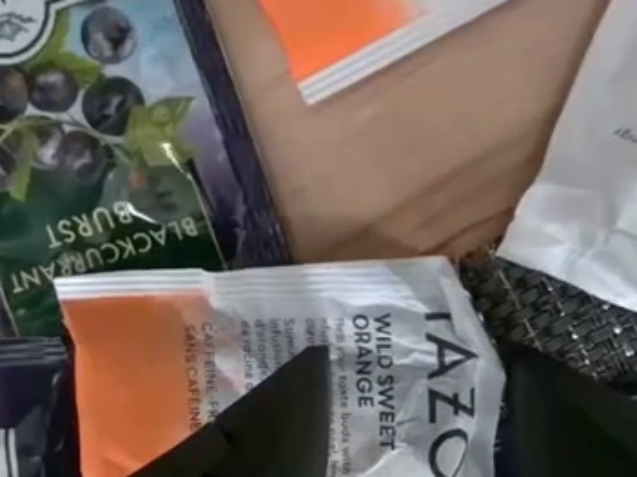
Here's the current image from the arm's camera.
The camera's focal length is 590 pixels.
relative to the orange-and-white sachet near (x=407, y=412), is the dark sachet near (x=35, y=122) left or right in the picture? left
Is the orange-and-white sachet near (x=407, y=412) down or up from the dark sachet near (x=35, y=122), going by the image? down
